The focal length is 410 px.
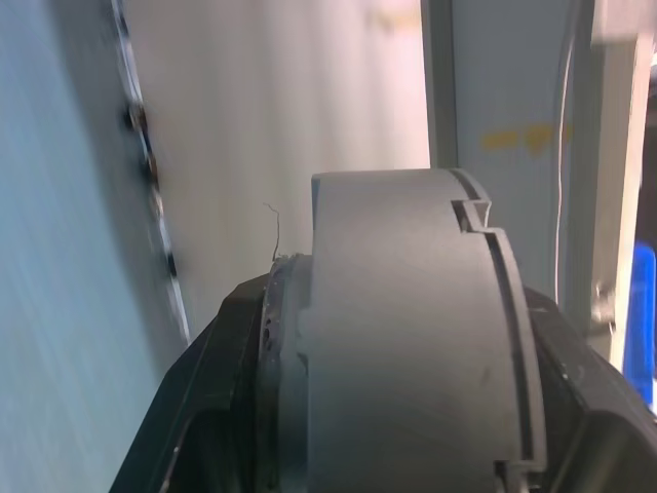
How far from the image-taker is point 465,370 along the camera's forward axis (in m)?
0.061

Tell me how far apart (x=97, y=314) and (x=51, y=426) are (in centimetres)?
11.8

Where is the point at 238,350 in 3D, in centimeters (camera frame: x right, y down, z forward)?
(-1.5, 1.7, 6.5)

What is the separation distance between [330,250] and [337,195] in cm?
1.5

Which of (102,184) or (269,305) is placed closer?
(269,305)

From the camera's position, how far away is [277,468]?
0.207 feet

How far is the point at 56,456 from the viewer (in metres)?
0.218

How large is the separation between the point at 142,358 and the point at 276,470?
0.416 meters

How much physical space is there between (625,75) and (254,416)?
11.66 inches

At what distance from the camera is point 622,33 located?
9.46 inches

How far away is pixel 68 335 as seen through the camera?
26.3cm

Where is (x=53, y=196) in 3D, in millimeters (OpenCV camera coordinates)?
(-203, -37, 292)

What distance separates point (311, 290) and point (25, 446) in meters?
0.216

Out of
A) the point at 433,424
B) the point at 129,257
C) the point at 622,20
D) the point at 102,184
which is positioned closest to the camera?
the point at 433,424

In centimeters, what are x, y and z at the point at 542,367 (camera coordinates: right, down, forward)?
(3.5, 2.0, 6.7)

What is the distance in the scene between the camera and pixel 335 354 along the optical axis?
60mm

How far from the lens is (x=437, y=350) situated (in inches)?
2.42

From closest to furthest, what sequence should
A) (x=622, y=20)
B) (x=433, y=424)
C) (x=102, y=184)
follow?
(x=433, y=424) → (x=622, y=20) → (x=102, y=184)

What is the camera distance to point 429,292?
0.065m

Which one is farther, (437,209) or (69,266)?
(69,266)

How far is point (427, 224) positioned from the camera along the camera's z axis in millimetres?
73

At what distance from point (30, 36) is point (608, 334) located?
19.88 inches

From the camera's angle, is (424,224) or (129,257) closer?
(424,224)
